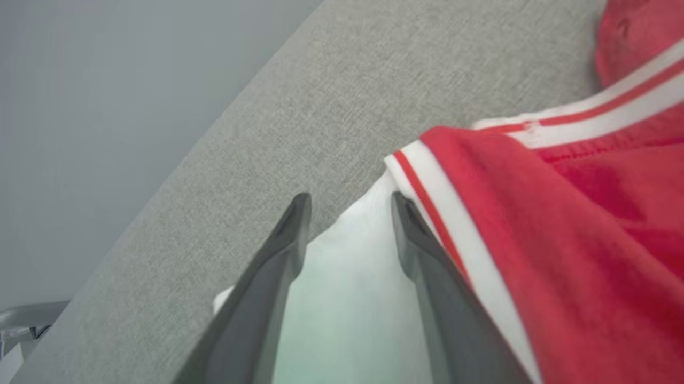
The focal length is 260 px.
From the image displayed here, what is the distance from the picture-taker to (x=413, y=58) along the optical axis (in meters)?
0.13

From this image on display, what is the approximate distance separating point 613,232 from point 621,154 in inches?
1.12

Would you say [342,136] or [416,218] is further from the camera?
[342,136]

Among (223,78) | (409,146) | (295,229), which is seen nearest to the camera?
(295,229)

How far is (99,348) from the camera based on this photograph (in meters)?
0.13

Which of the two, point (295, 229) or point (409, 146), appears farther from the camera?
point (409, 146)

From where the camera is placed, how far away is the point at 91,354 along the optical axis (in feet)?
0.44

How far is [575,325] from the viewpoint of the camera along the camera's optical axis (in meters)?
0.07

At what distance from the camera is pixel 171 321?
12.4 cm

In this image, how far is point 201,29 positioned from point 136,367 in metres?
0.33

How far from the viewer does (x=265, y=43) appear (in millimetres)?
358

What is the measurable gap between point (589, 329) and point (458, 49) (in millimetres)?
120

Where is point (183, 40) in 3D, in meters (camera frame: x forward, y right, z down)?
(0.292, -0.182, -0.165)

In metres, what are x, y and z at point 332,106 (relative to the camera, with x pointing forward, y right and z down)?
(0.137, -0.004, -0.041)

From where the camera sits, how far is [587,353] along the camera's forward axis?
64mm

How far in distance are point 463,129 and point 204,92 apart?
0.35 meters

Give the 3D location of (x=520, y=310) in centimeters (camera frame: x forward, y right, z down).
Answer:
(7.2, 5.1, 3.6)

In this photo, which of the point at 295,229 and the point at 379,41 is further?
the point at 379,41

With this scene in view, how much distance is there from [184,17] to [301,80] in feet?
0.75

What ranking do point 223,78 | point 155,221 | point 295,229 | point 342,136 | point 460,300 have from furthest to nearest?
1. point 223,78
2. point 155,221
3. point 342,136
4. point 295,229
5. point 460,300

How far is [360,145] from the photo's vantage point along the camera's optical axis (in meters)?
0.12

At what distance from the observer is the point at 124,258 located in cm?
15.4

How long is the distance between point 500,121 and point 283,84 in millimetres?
120
